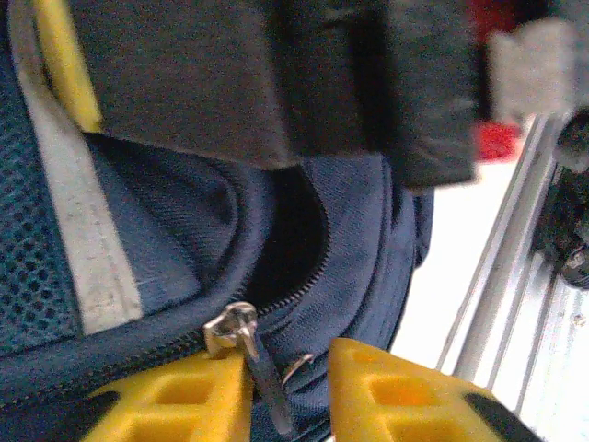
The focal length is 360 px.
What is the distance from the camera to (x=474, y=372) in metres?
0.244

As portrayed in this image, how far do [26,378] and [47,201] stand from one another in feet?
0.109

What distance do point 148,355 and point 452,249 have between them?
0.810 ft

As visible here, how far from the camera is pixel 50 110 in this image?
0.074 metres

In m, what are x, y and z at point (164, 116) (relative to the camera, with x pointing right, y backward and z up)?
(-0.021, -0.062, 0.019)

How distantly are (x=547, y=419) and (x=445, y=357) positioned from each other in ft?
0.332

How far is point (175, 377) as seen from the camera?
0.234 ft

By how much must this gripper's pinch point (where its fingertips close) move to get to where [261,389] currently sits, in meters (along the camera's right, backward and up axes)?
(-0.007, 0.013, -0.003)

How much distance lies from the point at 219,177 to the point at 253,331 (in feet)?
0.121

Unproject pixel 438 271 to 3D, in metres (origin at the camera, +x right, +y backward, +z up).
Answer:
(0.107, -0.256, -0.033)

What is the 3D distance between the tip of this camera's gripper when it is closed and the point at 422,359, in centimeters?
16.9

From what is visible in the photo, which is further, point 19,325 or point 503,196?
point 503,196

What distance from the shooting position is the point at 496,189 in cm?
31.1

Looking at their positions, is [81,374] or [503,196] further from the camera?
[503,196]

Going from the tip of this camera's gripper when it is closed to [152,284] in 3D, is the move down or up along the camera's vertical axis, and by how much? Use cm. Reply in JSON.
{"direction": "up", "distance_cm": 2.2}

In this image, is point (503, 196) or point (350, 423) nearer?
point (350, 423)

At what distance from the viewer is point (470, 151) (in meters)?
0.046

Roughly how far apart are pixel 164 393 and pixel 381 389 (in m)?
0.043

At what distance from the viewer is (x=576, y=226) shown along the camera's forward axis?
0.337 metres

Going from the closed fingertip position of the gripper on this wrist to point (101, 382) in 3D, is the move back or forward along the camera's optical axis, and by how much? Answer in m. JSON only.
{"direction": "back", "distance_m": 0.025}

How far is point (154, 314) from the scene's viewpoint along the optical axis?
71mm

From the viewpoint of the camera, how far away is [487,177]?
1.018ft

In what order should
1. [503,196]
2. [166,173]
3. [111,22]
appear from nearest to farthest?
[111,22], [166,173], [503,196]

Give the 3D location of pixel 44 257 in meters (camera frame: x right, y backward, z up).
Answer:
(-0.047, -0.070, -0.006)

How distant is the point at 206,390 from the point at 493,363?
25.1 cm

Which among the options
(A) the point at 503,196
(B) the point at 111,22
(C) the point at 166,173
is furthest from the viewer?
(A) the point at 503,196

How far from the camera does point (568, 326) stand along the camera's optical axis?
297mm
